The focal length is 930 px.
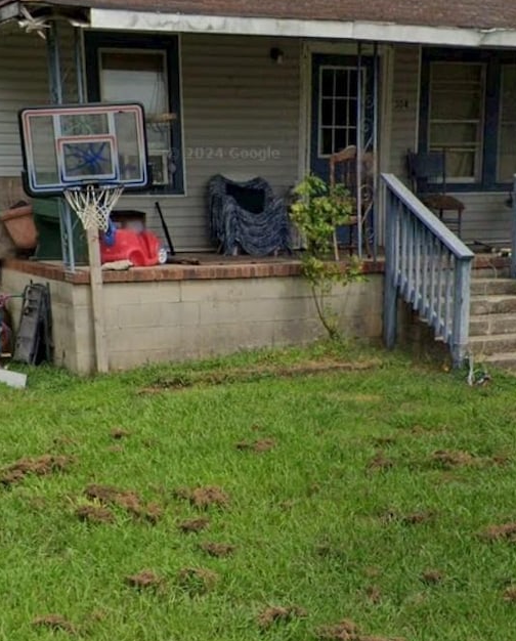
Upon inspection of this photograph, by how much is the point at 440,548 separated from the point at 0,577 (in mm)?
1923

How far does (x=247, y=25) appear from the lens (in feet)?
24.1

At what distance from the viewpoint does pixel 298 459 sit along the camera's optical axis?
540 cm

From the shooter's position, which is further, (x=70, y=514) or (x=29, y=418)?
(x=29, y=418)

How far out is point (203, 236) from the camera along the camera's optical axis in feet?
31.2

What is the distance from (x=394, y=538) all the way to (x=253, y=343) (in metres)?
3.89

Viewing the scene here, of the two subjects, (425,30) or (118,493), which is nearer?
(118,493)

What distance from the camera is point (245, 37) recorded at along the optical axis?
368 inches

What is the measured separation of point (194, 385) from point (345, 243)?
9.95ft

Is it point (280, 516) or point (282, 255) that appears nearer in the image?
point (280, 516)

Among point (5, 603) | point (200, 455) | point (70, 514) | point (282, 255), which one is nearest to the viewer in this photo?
point (5, 603)

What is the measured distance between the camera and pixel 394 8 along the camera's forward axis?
815cm

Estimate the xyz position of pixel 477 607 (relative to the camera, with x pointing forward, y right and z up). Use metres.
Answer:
(3.71, 0.86, -1.12)

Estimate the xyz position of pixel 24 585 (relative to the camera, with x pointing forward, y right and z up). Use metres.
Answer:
(3.88, -0.96, -1.09)

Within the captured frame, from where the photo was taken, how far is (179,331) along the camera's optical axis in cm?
778

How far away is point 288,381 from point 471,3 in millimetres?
4306

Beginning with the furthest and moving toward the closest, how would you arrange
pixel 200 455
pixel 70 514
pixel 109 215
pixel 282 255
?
pixel 282 255 > pixel 109 215 > pixel 200 455 > pixel 70 514

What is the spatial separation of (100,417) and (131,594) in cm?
257

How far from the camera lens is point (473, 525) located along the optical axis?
4468mm

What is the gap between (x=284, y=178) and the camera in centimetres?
985

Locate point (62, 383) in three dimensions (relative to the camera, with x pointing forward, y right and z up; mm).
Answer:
(7311, -1533, -489)

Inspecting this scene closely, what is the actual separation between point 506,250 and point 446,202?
33.0 inches

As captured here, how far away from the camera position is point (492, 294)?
8.48 meters
